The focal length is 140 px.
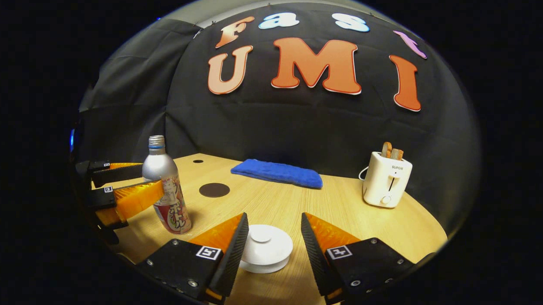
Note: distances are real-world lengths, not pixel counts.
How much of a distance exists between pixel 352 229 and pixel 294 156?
17.95 inches

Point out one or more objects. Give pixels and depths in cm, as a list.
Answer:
- folded blue cloth (276, 172): 56.7 cm
- white toaster (387, 178): 28.4 cm
- dark round coaster (214, 189): 41.9 cm
- teacup lid (263, 247): 13.6 cm

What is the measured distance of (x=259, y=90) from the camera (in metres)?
0.595

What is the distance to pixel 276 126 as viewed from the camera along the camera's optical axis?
62.7cm

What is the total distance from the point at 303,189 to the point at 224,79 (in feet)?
2.445

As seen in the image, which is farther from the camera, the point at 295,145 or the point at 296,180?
the point at 295,145

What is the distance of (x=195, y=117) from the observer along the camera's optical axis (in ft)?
2.587

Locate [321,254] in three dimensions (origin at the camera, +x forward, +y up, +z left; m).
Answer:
(0.065, -0.078, -0.034)

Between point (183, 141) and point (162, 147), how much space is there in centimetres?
78.1

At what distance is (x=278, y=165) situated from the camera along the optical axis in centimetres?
65.3

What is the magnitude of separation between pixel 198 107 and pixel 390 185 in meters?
1.050

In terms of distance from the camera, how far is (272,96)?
1.918ft

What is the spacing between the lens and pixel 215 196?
0.378 metres

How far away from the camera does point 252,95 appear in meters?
0.614

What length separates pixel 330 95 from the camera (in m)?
0.484

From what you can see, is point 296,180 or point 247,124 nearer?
point 296,180

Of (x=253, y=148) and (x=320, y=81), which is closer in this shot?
(x=320, y=81)

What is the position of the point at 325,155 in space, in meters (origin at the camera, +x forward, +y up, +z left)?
(0.583, -0.016, -0.242)
